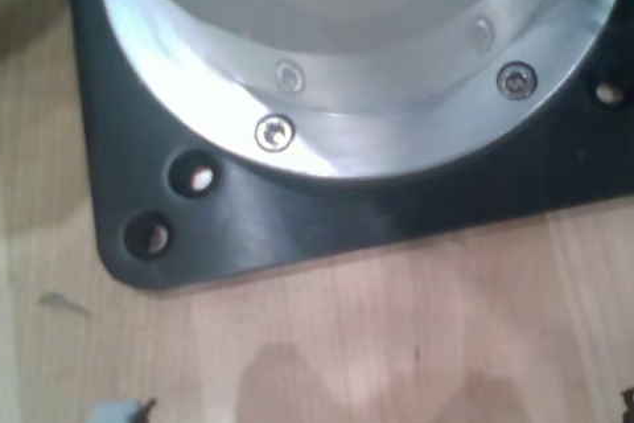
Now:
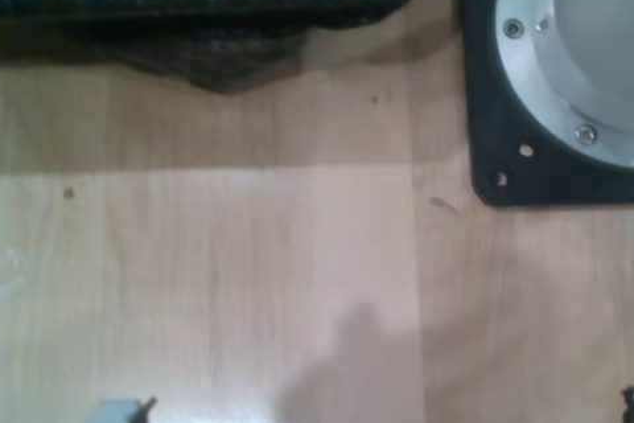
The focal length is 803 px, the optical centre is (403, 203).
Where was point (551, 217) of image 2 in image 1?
[258, 290]
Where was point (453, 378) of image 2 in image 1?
out of view
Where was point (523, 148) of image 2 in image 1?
[199, 175]
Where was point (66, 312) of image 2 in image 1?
out of view
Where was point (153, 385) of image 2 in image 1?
out of view
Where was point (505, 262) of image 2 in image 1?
[180, 389]
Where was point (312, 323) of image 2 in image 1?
out of view
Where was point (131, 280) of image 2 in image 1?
out of view
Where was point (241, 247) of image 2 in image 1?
out of view
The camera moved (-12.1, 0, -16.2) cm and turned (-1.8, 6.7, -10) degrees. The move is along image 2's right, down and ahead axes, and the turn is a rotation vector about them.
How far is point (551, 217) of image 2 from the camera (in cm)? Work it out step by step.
Same point in image 1: (258, 290)
Lens distortion: small
With the camera's turn undone = (258, 290) rotated by (1.8, -6.7, 10) degrees = (148, 231)
Parallax in x = 148 - 551 = -403 px
Pixels from centre = 148 - 403 = -255 px
Depth = (focal length × move right - pixels from centre × move ahead) / parallax = (803 × (-12.1) - (-255) × (-16.2)) / (-403) = (-9716.3 - 4131) / (-403) = -13847.3 / (-403) = 34.4 cm
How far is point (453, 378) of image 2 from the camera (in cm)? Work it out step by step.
Same point in image 1: out of view, so can't triangulate
Depth by eye ≈ 33.1 cm
